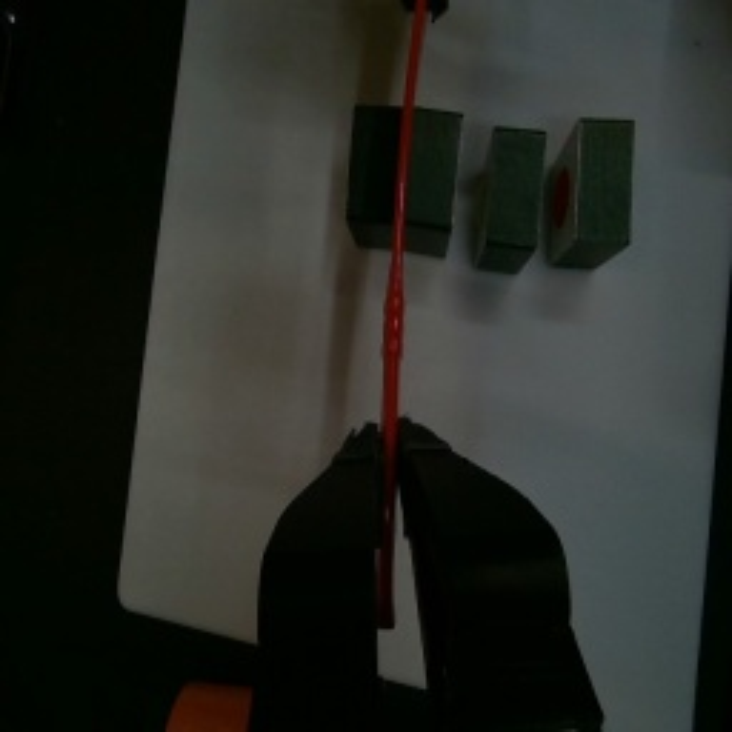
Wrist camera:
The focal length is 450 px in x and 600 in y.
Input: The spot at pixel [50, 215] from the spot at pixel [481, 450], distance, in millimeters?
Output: 219 mm
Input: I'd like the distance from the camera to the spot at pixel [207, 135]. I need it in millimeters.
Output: 207 mm
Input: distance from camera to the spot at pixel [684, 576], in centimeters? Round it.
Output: 18 cm
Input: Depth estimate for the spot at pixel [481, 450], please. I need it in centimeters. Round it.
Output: 19 cm
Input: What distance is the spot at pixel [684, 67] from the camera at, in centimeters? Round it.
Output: 19 cm
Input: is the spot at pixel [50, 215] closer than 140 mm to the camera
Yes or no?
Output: no
